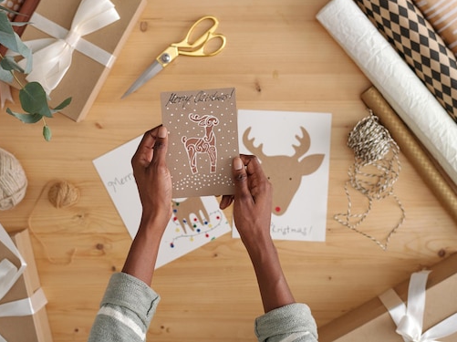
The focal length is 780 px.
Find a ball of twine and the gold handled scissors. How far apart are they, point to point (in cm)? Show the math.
Ball of twine: pixel (0, 179), depth ≈ 125.2 cm
Gold handled scissors: pixel (185, 49), depth ≈ 129.0 cm
Gap in the image plane ≈ 36.7 cm
Depth gap = 129.0 - 125.2 = 3.8 cm
Total distance = √(gap in the image plane² + depth gap²) = √(36.7² + 3.8²) = 36.9 cm
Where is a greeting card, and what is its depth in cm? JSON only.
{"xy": [184, 214], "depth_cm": 129.6}
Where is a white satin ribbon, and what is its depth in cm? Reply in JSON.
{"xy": [72, 38], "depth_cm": 124.7}
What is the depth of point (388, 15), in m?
1.226
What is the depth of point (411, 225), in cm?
127.9
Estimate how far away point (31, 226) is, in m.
1.311
